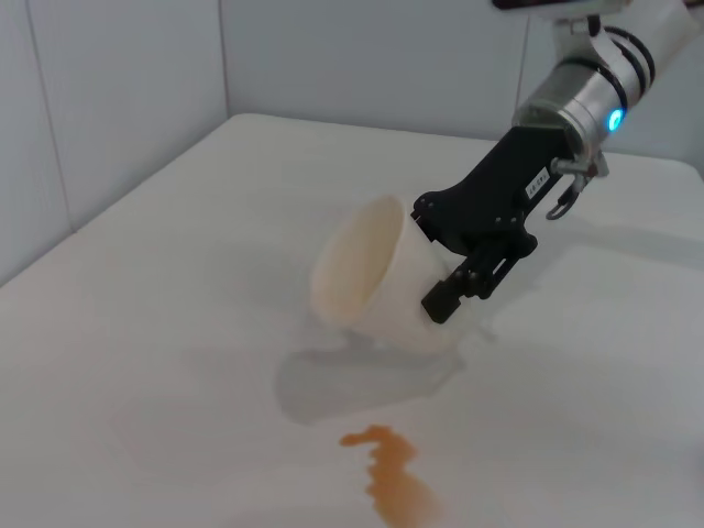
Which object, the point at column 464, row 285 or the point at column 485, row 62, has more distance to the camera?
The point at column 485, row 62, by depth.
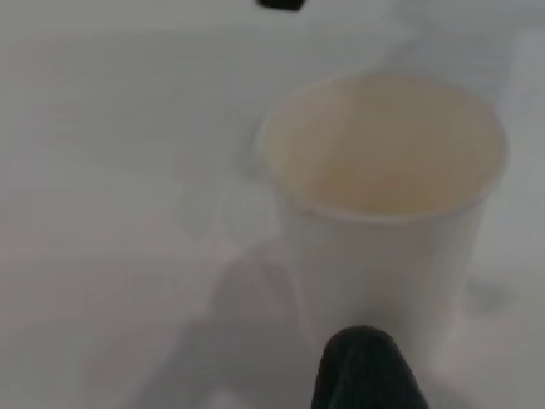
Which object, the point at column 190, row 208 or the point at column 141, row 350, has more distance to the camera?
The point at column 190, row 208, by depth.
